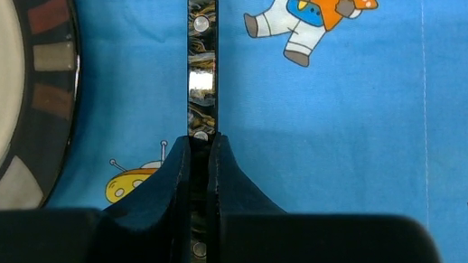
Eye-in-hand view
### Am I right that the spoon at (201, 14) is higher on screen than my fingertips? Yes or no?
yes

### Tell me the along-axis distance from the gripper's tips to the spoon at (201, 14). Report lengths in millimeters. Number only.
37

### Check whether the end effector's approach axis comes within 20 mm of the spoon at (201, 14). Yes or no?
no

